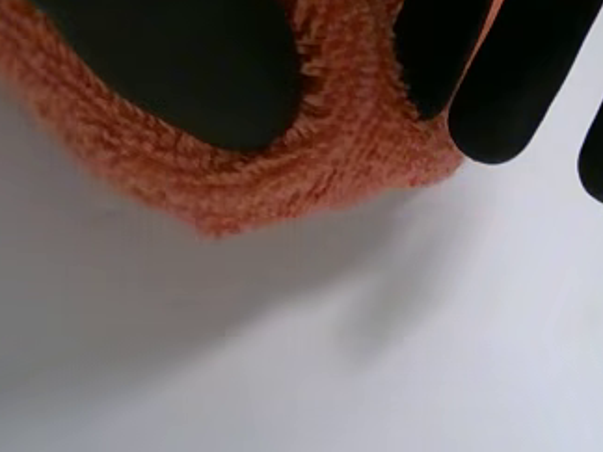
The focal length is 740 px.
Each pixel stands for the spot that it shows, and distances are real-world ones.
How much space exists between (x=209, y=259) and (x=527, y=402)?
105mm

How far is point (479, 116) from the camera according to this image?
12.7 cm

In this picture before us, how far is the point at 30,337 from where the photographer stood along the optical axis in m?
0.128

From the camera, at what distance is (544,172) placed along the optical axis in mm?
264

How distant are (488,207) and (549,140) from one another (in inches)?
2.64

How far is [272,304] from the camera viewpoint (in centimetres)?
16.2

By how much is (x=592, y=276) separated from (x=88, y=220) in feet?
0.608

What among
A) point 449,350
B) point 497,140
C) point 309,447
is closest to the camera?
point 497,140

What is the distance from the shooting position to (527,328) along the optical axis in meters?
0.218

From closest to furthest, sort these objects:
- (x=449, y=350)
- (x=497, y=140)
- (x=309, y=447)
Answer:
(x=497, y=140) → (x=309, y=447) → (x=449, y=350)

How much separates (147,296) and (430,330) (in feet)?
0.259

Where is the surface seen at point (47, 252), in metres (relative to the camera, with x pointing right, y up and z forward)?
(-0.044, -0.004, 0.135)

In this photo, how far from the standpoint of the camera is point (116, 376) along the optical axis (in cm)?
13.4

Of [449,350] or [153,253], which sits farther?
[449,350]

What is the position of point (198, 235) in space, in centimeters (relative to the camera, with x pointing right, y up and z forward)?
(-2.1, -0.2, 15.6)

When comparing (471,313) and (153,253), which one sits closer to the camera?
(153,253)

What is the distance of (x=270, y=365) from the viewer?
0.155 meters

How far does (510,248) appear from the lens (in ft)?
0.754

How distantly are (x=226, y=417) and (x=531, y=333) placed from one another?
0.367ft

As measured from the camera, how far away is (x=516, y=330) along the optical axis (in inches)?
8.43

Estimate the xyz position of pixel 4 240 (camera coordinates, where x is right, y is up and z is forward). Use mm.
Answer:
(-50, -2, 131)

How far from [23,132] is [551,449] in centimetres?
15.8

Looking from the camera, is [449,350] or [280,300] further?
[449,350]
